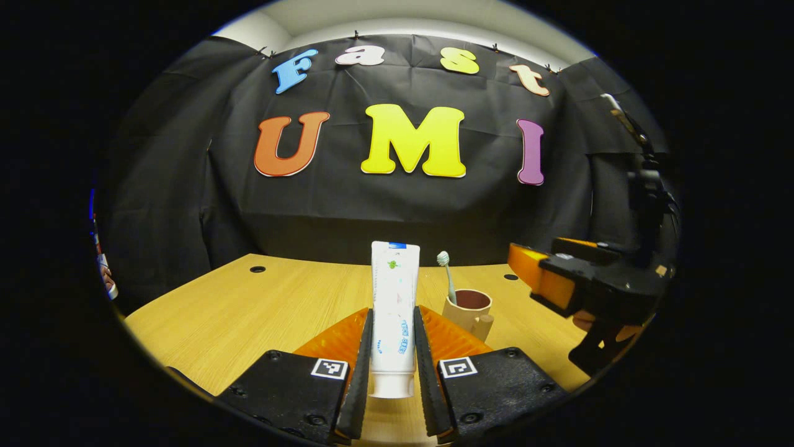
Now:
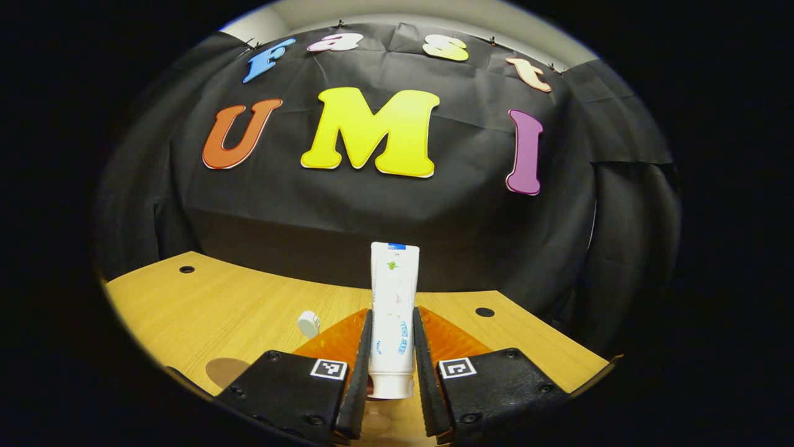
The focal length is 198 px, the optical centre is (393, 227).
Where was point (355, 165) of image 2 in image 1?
[407, 170]
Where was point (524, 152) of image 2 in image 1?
[530, 152]
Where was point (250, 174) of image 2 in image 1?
[313, 179]
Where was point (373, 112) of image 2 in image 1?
[415, 126]
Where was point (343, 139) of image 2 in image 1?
[395, 150]
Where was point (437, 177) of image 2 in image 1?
[467, 176]
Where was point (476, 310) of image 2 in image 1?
[504, 276]
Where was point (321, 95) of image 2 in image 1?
[368, 111]
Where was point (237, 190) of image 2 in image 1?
[302, 194]
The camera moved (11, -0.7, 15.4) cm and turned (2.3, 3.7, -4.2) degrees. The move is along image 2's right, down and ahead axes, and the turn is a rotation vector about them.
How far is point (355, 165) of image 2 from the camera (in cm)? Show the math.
In image 1: (407, 170)
Lens distortion: too large to triangulate
Estimated depth: about 45.1 cm
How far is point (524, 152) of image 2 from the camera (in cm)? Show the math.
In image 1: (530, 152)
Lens distortion: too large to triangulate
Estimated depth: about 46.4 cm
